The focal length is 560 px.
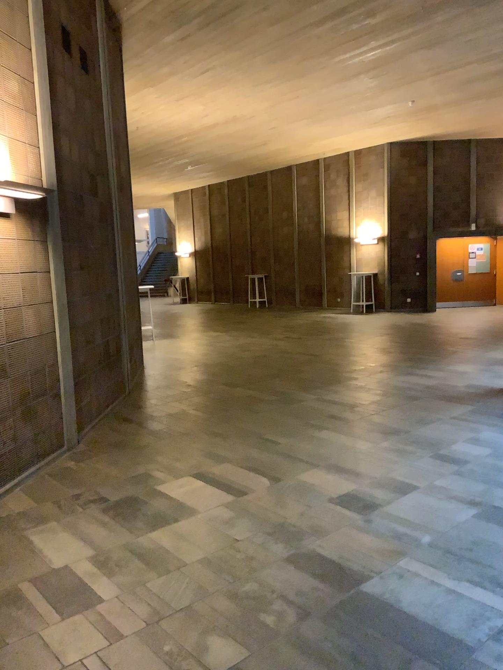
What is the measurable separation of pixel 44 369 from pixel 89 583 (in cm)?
213

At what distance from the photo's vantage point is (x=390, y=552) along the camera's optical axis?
296 cm

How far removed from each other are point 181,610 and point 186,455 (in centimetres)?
208

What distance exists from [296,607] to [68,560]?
4.21ft

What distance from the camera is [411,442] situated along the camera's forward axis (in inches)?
183

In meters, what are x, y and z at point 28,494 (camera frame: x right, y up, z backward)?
(-1.56, -1.17, -3.91)

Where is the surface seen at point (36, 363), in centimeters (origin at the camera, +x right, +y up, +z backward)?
(-168, -28, -438)

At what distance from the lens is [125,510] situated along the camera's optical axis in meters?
3.60

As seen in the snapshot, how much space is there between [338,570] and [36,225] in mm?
3357

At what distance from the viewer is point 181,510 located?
358 centimetres

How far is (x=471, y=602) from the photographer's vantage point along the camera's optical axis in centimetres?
251

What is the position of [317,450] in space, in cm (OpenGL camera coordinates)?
(55, -101, -460)

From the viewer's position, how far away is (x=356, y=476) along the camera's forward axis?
402cm

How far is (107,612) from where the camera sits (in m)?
2.54

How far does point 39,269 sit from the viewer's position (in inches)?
174

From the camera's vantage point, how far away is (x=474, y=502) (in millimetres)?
3506
